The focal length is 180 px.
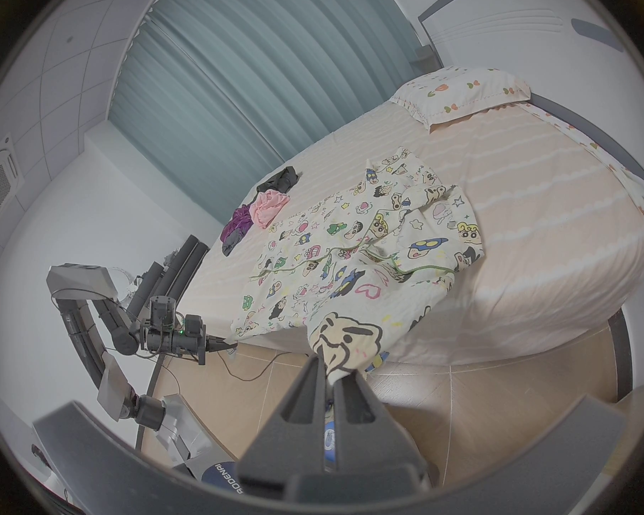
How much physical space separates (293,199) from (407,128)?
0.537m

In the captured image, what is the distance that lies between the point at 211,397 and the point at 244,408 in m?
0.392

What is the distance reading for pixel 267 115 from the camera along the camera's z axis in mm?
1443

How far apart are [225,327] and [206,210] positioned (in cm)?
260.2

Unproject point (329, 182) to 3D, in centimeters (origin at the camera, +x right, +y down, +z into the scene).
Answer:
(2.9, -27.3, 64.7)

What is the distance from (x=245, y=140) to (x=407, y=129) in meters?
1.747

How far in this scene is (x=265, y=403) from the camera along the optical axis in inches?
28.74

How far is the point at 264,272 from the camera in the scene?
524 mm

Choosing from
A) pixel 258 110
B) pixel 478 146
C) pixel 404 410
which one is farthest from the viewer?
pixel 258 110

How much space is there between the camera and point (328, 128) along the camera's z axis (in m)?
1.493

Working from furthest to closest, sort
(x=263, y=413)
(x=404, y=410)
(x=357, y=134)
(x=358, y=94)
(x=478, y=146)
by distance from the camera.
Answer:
1. (x=358, y=94)
2. (x=357, y=134)
3. (x=263, y=413)
4. (x=404, y=410)
5. (x=478, y=146)

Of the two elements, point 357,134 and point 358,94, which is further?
point 358,94

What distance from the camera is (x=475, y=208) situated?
0.250m

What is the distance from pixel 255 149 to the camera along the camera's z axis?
5.690ft

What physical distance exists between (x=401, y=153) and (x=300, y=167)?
0.771 meters

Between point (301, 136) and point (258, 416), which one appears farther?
point (301, 136)

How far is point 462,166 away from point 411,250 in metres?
0.296

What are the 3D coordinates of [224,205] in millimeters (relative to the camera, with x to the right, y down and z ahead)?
(-1404, -750, 2424)

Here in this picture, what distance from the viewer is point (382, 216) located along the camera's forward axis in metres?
0.348

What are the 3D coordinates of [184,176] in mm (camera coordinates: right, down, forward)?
(-1919, -1122, 2070)

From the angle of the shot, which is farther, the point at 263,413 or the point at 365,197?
the point at 263,413

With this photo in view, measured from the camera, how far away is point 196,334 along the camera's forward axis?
1.097 feet

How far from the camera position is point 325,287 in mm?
337
